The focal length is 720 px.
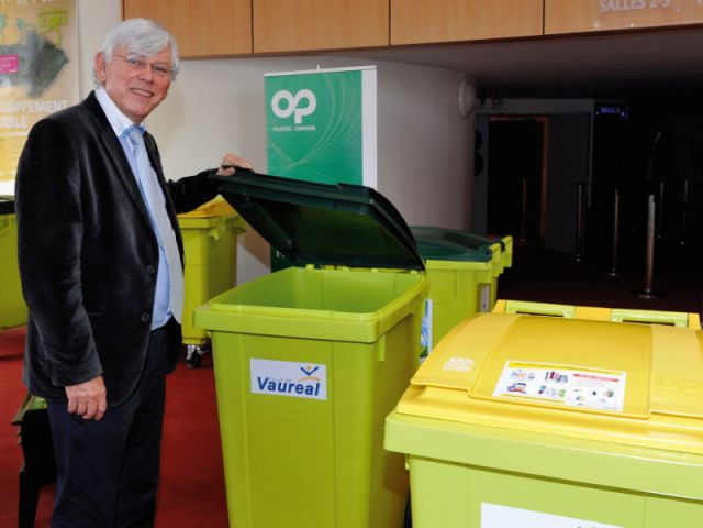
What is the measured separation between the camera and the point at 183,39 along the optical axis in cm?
468

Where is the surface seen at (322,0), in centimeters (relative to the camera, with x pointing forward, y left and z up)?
(438, 18, 160)

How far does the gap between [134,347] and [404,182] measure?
155 inches

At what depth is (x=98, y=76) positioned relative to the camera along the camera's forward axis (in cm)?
176

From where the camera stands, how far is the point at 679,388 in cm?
123

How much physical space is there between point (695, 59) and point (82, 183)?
5378 mm

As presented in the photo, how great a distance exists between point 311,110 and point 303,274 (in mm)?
1655

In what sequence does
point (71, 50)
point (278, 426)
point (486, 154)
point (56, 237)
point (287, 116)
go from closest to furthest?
1. point (56, 237)
2. point (278, 426)
3. point (287, 116)
4. point (71, 50)
5. point (486, 154)

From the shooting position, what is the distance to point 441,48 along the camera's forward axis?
181 inches

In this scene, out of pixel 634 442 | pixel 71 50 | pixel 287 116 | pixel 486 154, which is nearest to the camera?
pixel 634 442

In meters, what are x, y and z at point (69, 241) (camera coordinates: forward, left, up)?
(1.55, 0.61, 0.05)

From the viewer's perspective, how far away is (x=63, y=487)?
1.75 m

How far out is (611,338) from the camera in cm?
147

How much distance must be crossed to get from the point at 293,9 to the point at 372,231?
279 cm

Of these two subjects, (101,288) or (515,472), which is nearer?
(515,472)

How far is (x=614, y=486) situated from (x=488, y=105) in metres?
8.88

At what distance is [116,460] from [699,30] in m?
3.75

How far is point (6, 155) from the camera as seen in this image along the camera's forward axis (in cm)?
514

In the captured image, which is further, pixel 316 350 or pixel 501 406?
pixel 316 350

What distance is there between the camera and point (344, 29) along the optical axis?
14.4 feet

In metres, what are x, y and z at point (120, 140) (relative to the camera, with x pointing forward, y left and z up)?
(1.74, 0.56, 0.30)

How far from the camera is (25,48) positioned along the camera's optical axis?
16.3 feet
